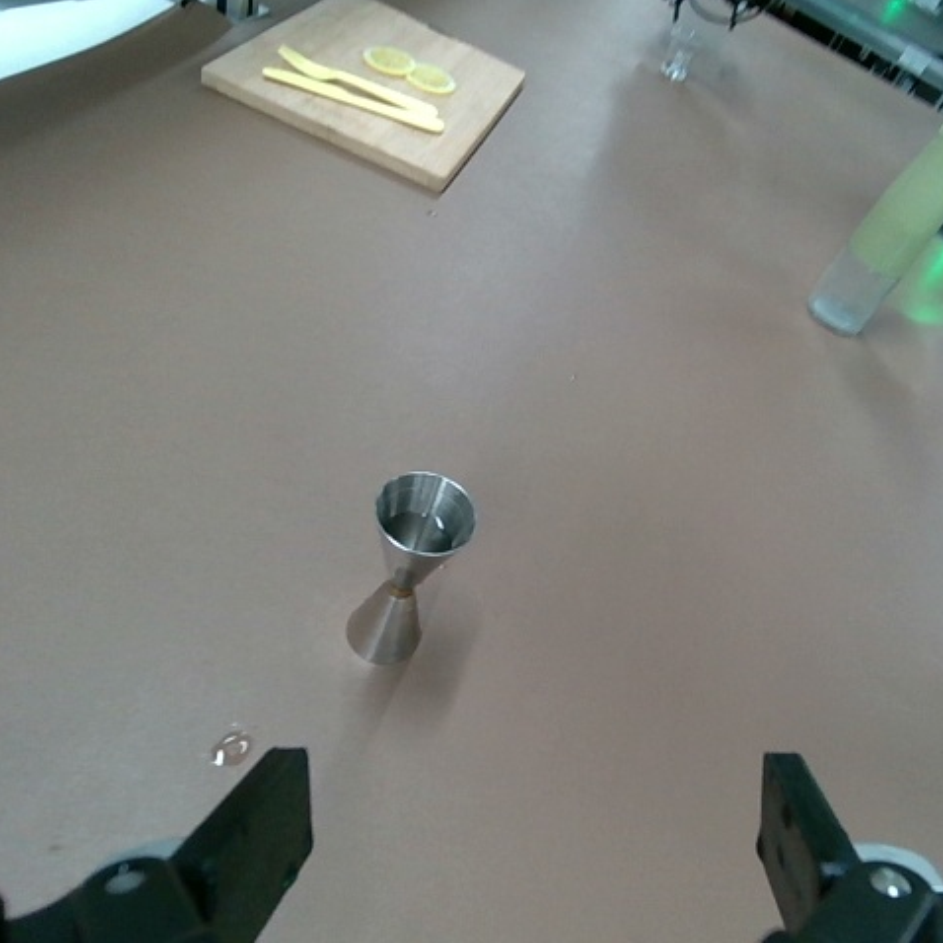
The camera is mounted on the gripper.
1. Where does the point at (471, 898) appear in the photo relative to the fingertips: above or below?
below
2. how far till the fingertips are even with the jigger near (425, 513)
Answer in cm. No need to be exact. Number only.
21
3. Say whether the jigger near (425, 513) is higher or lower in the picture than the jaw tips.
higher
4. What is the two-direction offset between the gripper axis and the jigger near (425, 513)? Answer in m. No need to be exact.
left: 0.07 / up: 0.03
